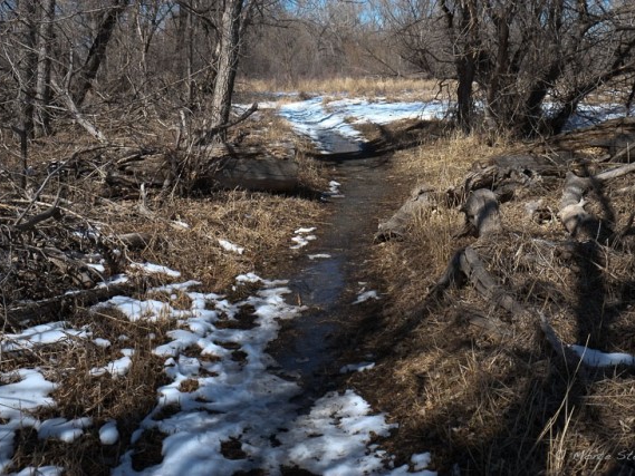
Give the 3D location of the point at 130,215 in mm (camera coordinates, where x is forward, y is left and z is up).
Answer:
(6616, 2116, 252)

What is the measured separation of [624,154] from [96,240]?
5.89 m

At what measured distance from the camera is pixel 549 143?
8245 millimetres

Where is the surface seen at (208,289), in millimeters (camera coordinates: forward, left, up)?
(5658, 1057, -496)

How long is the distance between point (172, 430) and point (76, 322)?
58.4 inches

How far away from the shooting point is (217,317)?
5.12 metres

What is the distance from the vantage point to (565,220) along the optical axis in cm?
530

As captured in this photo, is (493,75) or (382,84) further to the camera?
(382,84)

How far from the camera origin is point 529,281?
4350 mm

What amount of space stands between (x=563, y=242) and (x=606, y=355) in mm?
1469

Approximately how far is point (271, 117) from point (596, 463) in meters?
16.9

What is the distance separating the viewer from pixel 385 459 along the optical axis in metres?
3.14

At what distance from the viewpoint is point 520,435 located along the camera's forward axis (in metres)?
2.99

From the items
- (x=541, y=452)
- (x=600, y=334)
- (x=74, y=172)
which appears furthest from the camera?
(x=74, y=172)

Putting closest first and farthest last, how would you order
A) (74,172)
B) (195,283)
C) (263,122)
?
(195,283)
(74,172)
(263,122)

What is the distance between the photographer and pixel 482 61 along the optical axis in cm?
1095

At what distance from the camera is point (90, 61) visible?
11.6 metres

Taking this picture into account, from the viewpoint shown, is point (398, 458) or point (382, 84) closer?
point (398, 458)

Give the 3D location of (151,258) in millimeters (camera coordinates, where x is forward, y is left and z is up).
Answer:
(6003, 1703, -206)

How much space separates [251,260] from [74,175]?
7.55ft

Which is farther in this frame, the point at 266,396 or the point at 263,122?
the point at 263,122

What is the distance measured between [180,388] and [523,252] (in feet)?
9.37

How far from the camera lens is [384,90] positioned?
27552mm
